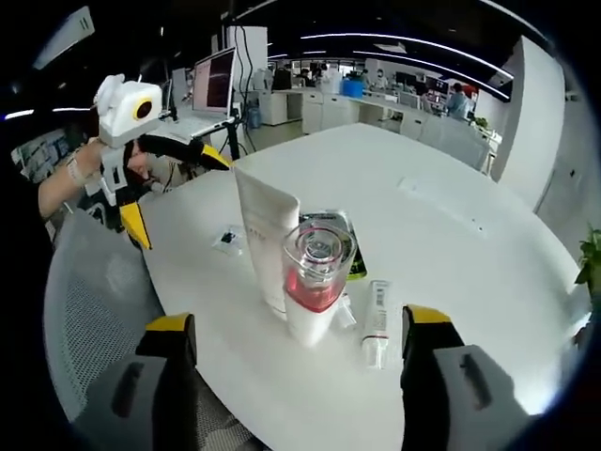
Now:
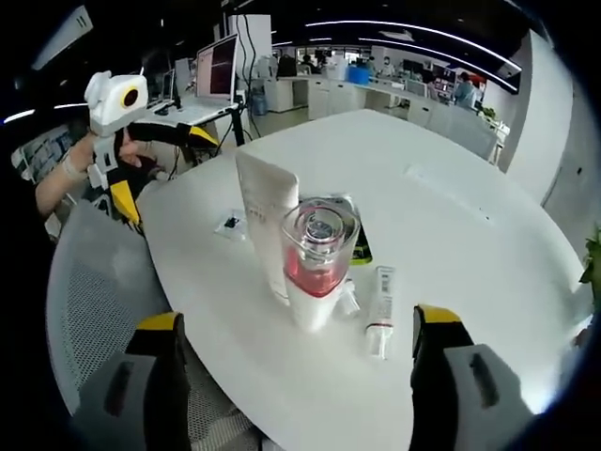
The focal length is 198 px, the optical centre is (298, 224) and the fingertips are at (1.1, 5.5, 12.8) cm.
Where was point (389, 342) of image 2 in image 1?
[385, 353]
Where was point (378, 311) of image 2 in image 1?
[374, 324]
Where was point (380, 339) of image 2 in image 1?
[376, 350]
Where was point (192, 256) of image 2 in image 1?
[189, 269]
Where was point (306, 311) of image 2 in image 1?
[304, 325]
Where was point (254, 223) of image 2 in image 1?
[254, 241]
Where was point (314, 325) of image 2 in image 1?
[311, 339]
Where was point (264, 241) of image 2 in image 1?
[263, 259]
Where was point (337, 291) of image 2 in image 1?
[334, 306]
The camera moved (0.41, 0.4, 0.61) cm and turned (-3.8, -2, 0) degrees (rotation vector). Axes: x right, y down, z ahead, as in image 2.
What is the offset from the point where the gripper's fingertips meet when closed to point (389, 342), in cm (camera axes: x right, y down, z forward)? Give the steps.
Same point in image 1: (385, 353)
Lens distortion: too large to triangulate
Depth by eye ≈ 17.2 cm
Right of the camera ≈ 9.9 cm
Down from the camera ≈ 12.9 cm
Offset = (right, down, depth) - fingertips = (9.9, 12.9, 17.2) - (1.1, 5.5, 12.8) = (8.8, 7.4, 4.4) cm
If I closed now, would that point be between the fingertips? no
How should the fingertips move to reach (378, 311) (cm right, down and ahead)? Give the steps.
Same point in image 1: (374, 324)
Lens distortion: too large to triangulate
Depth by eye ≈ 19.2 cm
Right of the camera ≈ 8.9 cm
Down from the camera ≈ 9.6 cm
Offset = (right, down, depth) - fingertips = (8.9, 9.6, 19.2) - (1.1, 5.5, 12.8) = (7.8, 4.1, 6.4) cm
If I closed now, would that point be between the fingertips? no
